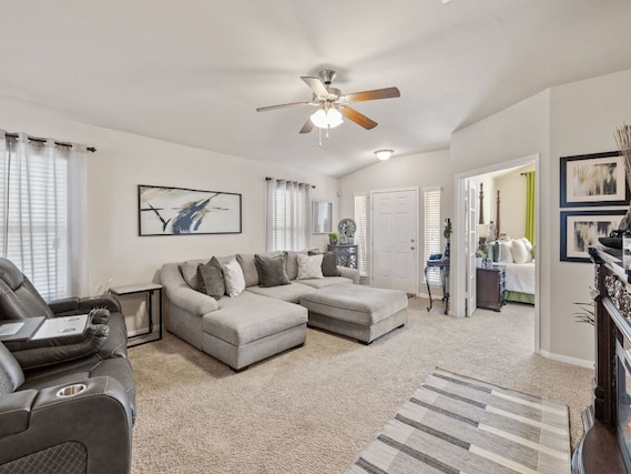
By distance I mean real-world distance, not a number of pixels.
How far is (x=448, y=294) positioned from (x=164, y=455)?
4.28m

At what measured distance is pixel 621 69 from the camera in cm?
270

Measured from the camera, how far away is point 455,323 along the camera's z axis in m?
4.16

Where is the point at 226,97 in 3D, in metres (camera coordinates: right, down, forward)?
(-0.90, -1.41, 3.05)

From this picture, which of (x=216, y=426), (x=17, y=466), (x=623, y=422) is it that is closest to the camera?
(x=17, y=466)

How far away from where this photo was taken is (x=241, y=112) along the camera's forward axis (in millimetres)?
3413

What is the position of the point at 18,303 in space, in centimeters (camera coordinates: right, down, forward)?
(-206, 46, 203)

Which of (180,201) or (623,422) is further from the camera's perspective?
(180,201)

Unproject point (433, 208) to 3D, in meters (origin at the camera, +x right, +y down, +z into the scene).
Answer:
(2.08, -0.51, 5.54)

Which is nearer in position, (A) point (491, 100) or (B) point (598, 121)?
(B) point (598, 121)

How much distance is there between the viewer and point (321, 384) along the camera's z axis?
8.39ft

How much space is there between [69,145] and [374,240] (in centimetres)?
501

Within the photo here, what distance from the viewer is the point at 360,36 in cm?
221

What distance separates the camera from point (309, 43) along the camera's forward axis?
226cm

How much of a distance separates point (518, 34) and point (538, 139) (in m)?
1.31

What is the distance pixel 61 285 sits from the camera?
291 cm

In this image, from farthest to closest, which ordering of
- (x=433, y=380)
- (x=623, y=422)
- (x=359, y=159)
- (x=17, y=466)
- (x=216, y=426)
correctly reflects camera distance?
(x=359, y=159) → (x=433, y=380) → (x=216, y=426) → (x=623, y=422) → (x=17, y=466)

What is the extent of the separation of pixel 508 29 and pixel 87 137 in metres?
3.90

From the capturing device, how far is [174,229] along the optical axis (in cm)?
389

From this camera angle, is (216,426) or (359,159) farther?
(359,159)

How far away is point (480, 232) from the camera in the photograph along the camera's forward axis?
243 inches

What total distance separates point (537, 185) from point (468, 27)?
5.97 ft

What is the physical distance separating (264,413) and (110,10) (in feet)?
9.16
